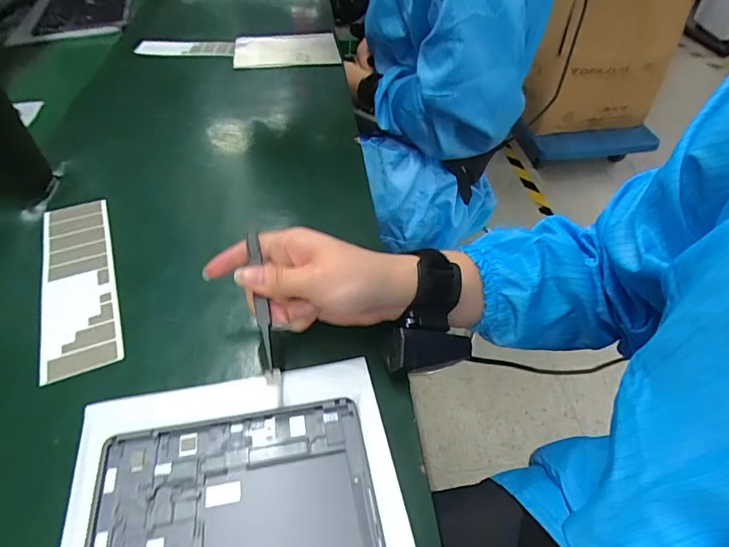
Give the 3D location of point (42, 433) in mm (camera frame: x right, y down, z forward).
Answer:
(-218, 109, 308)

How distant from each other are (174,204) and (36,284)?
0.491 ft

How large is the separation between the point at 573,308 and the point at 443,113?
374 millimetres

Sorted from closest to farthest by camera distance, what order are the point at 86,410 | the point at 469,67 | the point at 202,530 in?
1. the point at 202,530
2. the point at 86,410
3. the point at 469,67

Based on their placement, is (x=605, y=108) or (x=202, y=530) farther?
(x=605, y=108)

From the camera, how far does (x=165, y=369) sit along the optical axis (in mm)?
348

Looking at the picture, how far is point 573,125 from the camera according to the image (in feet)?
5.21

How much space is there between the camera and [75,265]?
42.3 centimetres

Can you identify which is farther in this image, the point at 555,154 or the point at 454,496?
the point at 555,154

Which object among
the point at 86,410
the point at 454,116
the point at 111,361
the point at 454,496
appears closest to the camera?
the point at 86,410

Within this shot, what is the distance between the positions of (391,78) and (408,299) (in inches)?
18.68

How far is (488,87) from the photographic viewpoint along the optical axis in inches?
23.73

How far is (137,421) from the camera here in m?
0.31

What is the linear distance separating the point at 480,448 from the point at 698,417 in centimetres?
87.9

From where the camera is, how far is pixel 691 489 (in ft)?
0.59

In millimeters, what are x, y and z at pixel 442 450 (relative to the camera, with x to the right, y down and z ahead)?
(175, 399, 1023)

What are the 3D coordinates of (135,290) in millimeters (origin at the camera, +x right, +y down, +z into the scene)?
(-204, 15, 404)

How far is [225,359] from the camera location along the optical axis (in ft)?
1.17

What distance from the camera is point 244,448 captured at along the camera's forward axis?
30.3 centimetres

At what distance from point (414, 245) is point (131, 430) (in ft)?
1.87

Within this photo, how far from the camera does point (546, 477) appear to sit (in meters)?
0.41

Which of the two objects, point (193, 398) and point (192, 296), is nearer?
point (193, 398)

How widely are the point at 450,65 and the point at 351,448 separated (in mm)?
489
